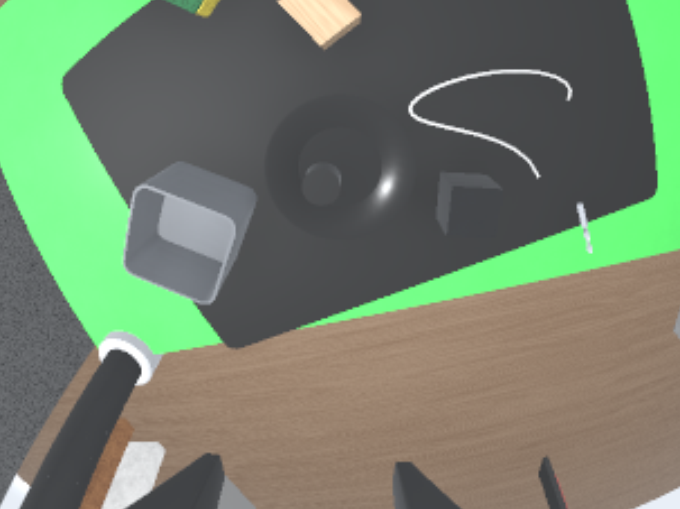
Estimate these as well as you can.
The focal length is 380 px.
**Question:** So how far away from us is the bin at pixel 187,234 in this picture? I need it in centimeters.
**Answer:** 39 cm

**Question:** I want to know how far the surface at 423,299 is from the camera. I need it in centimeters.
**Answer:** 43 cm

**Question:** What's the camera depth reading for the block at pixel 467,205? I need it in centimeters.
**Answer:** 33 cm

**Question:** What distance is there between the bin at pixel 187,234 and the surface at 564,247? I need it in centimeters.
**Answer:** 43 cm

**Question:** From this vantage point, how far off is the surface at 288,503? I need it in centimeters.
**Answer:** 234 cm

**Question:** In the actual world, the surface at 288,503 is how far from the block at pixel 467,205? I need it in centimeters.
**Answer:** 278 cm

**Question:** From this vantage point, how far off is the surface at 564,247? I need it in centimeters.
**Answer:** 39 cm

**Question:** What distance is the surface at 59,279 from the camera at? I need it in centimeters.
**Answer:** 43 cm

